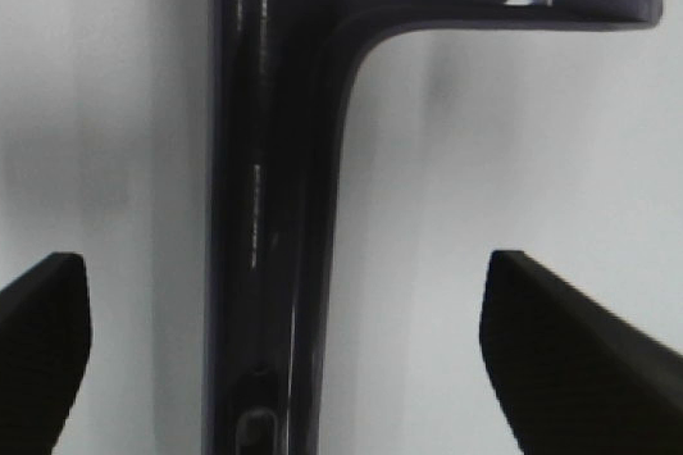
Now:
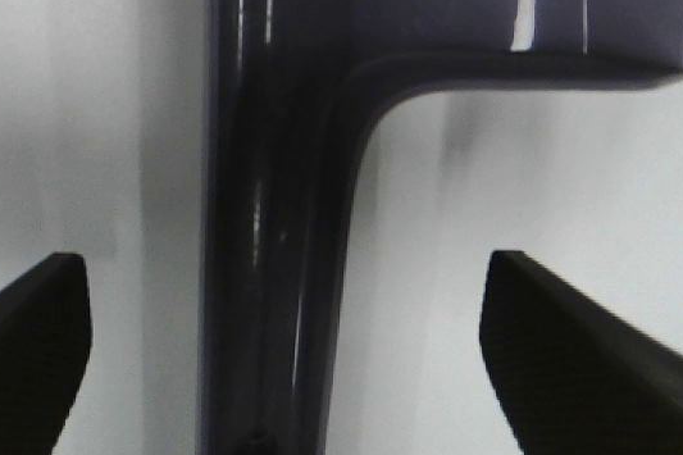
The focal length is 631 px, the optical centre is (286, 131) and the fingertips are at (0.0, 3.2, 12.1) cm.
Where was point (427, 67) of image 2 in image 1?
[407, 11]
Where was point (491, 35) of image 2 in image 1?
out of view
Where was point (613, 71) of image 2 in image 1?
[582, 21]
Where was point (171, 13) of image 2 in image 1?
out of view
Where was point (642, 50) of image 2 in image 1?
[603, 2]
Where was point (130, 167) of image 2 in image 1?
[141, 141]
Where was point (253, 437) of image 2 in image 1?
[255, 369]
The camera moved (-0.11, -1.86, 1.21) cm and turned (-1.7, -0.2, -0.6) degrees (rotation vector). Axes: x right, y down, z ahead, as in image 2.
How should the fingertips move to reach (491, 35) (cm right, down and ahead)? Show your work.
Match in image 1: out of view, so can't triangulate
Depth ≈ 14.6 cm
Right of the camera = (x - centre x) * depth / focal length = (491 - 286) * 14.6 / 631 = 4.7 cm
Down from the camera = (y - centre y) * depth / focal length = (35 - 131) * 14.6 / 631 = -2.2 cm
From the fingertips = (right, down, depth) - fingertips = (4.7, -2.2, 14.6) - (0.0, 3.2, 12.1) = (4.7, -5.4, 2.5) cm
Is that point where the fingertips would close? no
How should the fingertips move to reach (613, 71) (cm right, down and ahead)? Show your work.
Match in image 1: (582, 21)
Lens distortion: small
With the camera's turn undone = (582, 21) rotated by (1.7, 0.2, 0.6) degrees = (588, 5)
Disparity in y = 5 - 71 = -66 px
Pixels from centre = 5 - 131 = -126 px
Depth = (focal length * move down - pixels from centre * move ahead) / disparity = (631 * (-1.86) - (-126) * 1.21) / (-66) = (-1173.66 - (-152.46)) / (-66) = -1021.2 / (-66) = 15.5 cm
Right of the camera = (x - centre x) * depth / focal length = (613 - 286) * 15.5 / 631 = 8.0 cm
Down from the camera = (y - centre y) * depth / focal length = (71 - 131) * 15.5 / 631 = -1.5 cm
From the fingertips = (right, down, depth) - fingertips = (8.0, -1.5, 15.5) - (0.0, 3.2, 12.1) = (8.0, -4.7, 3.4) cm
Is that point where the fingertips would close? no
